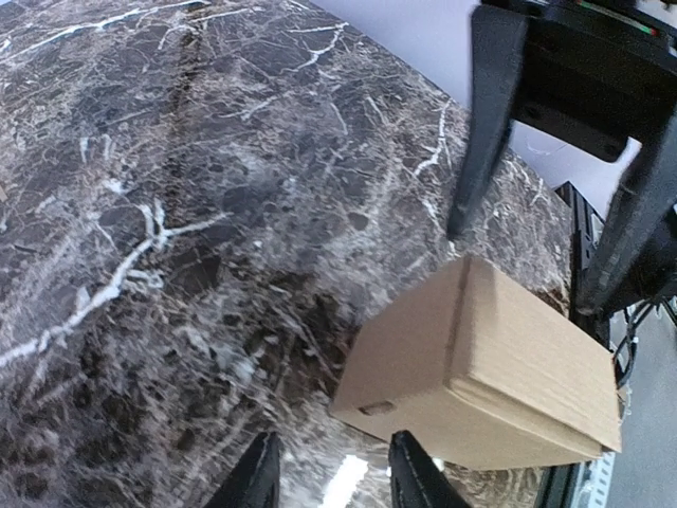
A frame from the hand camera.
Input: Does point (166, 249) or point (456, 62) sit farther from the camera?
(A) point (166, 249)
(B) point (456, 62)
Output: B
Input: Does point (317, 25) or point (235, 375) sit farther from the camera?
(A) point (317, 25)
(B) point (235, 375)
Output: A
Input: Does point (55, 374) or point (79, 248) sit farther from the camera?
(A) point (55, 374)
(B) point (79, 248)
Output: B
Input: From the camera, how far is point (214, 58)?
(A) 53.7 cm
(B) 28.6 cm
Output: B
